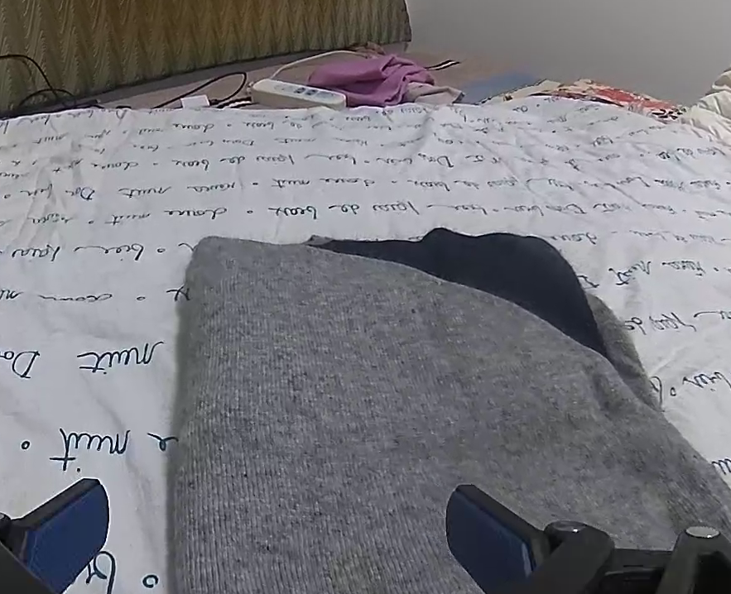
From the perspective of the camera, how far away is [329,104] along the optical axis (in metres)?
1.006

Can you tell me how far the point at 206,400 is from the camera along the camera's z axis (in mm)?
228

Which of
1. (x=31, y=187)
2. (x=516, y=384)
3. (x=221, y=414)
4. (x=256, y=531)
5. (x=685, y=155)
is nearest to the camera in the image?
(x=256, y=531)

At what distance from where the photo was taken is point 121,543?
19.2 cm

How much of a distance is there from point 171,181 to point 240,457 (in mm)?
385

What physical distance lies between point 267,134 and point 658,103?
1.125 metres

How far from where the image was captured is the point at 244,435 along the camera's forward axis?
0.708ft

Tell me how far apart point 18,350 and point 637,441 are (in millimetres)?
300

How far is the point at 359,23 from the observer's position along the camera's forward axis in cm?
190.6

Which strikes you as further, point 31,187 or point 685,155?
point 685,155

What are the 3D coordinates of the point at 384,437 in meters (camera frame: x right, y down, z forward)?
(0.008, 0.052, 0.227)

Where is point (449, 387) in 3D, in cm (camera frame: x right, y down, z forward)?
(3.4, 3.6, 24.6)

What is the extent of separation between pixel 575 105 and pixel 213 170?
59.2 cm

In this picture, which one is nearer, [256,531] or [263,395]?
[256,531]

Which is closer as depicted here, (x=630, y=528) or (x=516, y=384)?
(x=630, y=528)

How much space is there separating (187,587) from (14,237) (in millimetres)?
354

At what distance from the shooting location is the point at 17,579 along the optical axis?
0.068 metres

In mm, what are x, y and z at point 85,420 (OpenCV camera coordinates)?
(-122, 53, 246)

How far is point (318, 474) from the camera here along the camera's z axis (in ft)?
0.690

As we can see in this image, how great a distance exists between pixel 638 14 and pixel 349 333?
2.082 meters

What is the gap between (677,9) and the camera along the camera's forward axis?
5.761ft

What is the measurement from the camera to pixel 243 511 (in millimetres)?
191

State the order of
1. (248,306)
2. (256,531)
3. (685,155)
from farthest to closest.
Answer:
(685,155)
(248,306)
(256,531)
